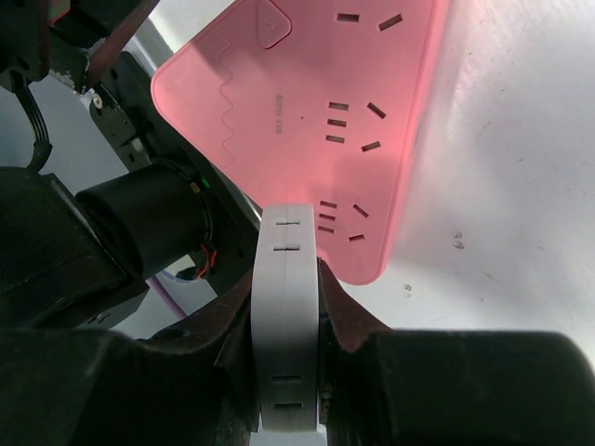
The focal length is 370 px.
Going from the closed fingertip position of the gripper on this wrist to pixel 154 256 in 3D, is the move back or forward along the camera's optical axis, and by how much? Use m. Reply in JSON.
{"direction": "forward", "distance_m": 0.058}

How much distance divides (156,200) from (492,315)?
0.621 ft

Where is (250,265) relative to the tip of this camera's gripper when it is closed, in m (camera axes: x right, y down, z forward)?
(-0.031, 0.011, 0.096)

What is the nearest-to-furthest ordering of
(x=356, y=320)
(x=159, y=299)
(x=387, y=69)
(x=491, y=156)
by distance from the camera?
(x=356, y=320)
(x=387, y=69)
(x=491, y=156)
(x=159, y=299)

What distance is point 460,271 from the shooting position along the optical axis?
175 mm

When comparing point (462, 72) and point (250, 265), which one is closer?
point (462, 72)

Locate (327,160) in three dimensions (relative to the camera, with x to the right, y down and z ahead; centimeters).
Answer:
(0.9, -2.4, 14.6)

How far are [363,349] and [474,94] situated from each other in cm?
13.0

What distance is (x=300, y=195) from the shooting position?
0.525 ft

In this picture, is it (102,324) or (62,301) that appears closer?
(62,301)

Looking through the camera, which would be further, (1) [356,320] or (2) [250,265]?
(2) [250,265]

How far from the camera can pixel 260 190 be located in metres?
0.17

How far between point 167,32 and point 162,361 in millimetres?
216

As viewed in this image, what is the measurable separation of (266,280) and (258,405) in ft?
0.12

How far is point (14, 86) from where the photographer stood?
0.09 meters

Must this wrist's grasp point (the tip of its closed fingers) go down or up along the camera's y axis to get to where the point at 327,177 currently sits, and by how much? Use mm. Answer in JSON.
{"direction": "up", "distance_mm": 36}

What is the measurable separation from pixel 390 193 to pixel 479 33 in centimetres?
6.5

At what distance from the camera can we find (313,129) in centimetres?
14.2

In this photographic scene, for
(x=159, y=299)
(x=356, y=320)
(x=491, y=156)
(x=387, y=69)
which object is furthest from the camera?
(x=159, y=299)

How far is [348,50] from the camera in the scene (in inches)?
4.84

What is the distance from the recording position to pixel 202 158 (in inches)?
9.22

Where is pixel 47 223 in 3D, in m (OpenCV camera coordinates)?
(-0.110, 0.001, 0.155)

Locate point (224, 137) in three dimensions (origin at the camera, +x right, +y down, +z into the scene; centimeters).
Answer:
(-3.5, -3.6, 15.8)

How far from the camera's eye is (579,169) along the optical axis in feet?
0.43

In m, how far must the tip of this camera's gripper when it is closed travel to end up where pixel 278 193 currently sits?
0.03

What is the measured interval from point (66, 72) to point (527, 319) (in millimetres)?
205

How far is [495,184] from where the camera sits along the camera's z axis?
149 mm
